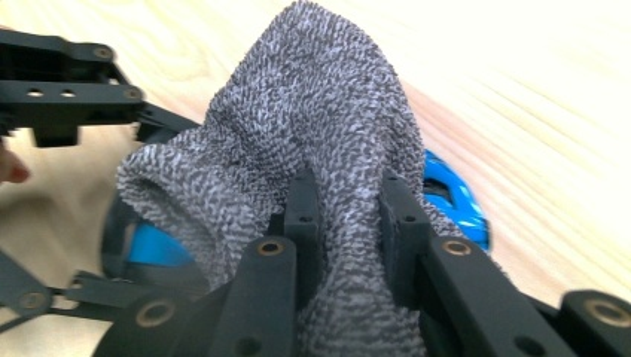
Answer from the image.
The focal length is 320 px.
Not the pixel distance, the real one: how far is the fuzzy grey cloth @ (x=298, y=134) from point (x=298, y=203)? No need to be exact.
1 in
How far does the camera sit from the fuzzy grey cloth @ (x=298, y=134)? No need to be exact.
4 in
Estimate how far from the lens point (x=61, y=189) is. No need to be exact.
7 in
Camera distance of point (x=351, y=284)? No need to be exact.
3 in
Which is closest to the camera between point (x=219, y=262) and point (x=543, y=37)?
Point (x=219, y=262)
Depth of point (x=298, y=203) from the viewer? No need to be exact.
3 in
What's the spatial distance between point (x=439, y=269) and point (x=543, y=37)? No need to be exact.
8 in
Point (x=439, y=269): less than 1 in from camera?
No
